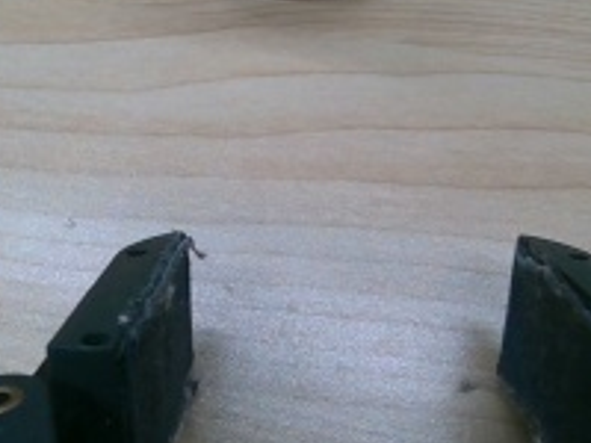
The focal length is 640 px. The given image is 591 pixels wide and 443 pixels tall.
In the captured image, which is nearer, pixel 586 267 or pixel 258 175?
pixel 586 267

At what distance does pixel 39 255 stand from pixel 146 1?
7.1 cm

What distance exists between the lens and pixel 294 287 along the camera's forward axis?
0.376 ft

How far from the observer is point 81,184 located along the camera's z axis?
12.7 cm

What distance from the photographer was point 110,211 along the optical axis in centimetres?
12.3

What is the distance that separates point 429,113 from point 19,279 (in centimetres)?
8.8

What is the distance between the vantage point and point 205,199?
125 millimetres

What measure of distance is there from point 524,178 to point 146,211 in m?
0.074

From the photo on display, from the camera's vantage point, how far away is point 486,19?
0.153 m

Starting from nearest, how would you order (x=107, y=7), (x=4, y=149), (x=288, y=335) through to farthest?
(x=288, y=335), (x=4, y=149), (x=107, y=7)

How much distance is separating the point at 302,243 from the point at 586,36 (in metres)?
0.086

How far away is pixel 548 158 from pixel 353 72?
0.045 metres

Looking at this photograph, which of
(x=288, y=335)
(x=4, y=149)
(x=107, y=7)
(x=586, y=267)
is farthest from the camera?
(x=107, y=7)

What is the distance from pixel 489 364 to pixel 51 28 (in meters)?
0.120

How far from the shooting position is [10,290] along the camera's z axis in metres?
0.114

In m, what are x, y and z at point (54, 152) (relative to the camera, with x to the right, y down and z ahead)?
(-0.049, -0.014, 0.131)

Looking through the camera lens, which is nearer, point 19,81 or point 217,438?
point 217,438

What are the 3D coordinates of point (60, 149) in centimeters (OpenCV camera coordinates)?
(-4.8, -1.5, 13.1)

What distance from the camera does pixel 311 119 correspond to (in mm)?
136

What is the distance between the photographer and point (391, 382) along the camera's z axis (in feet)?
0.345

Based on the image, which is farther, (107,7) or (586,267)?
(107,7)

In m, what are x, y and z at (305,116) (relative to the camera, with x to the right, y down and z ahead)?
(0.002, -0.022, 0.136)

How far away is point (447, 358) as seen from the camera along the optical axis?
107 mm
